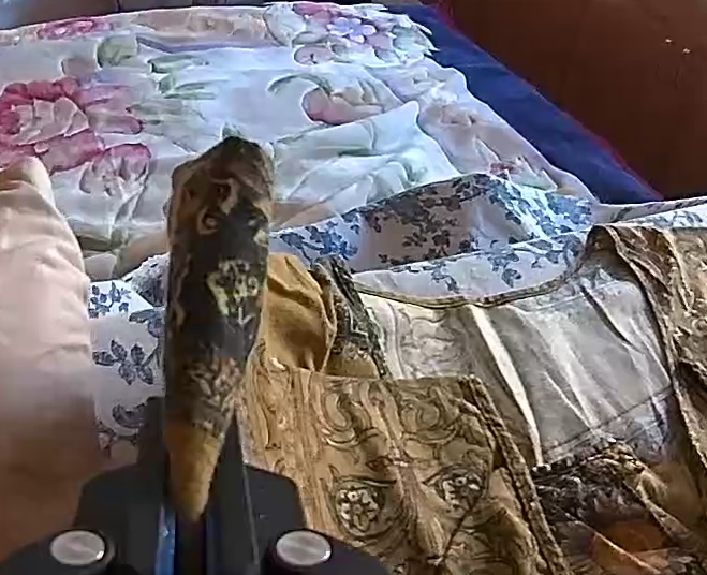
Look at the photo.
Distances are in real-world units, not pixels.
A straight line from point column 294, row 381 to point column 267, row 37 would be 1035 millimeters long.
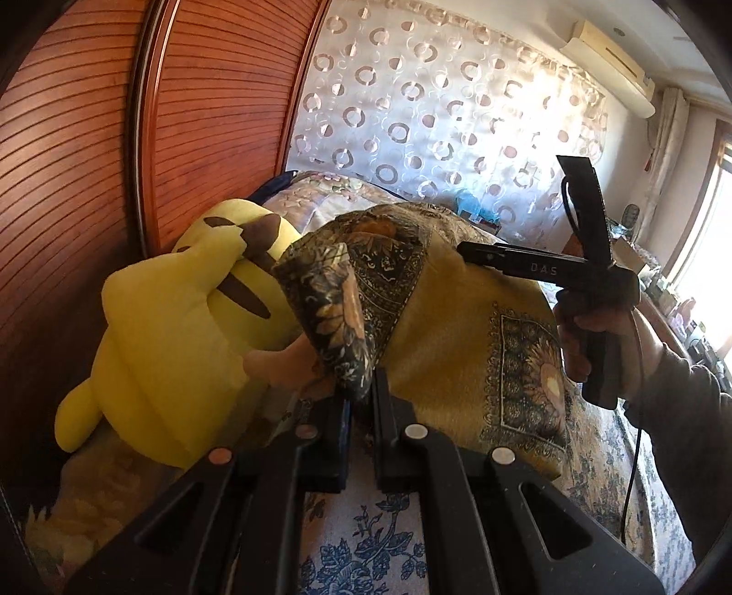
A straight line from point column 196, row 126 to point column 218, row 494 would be 646 millimeters long.
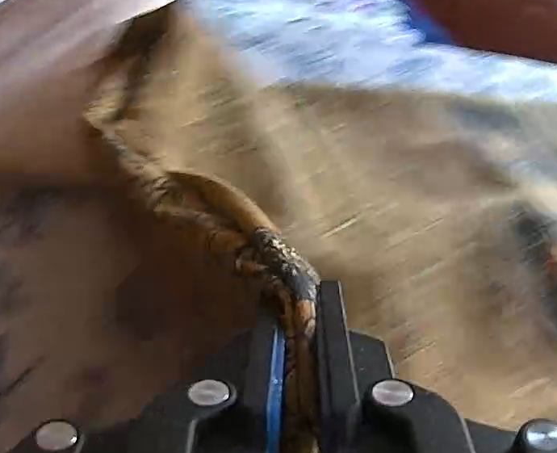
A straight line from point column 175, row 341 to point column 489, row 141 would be 281 millimeters long.
